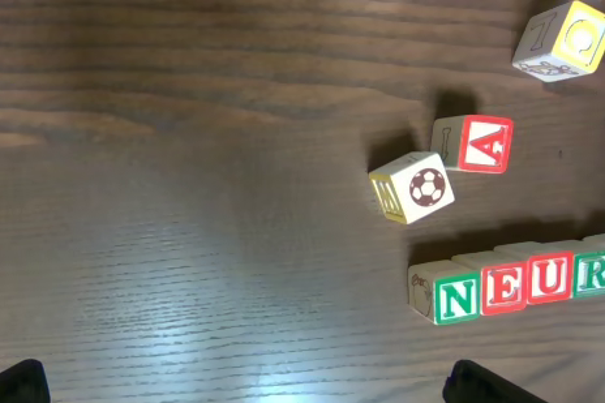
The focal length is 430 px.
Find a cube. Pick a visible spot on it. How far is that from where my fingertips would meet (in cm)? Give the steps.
Where the fingertips would meet: pixel (238, 385), depth ≈ 9.5 cm
Cube: pixel (566, 38), depth ≈ 22.7 cm
Ahead = object depth - fingertip depth = 22.7 - 9.5 = 13.2 cm
Right of the fingertips ≈ 17.6 cm
Down from the fingertips ≈ -14.0 cm
Distance = √(ahead² + right² + down²) = √(13.2² + 17.6² + (-14.0)²) = 26.1 cm
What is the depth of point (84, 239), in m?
0.243
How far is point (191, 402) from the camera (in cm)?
27.0
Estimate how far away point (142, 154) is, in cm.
23.9
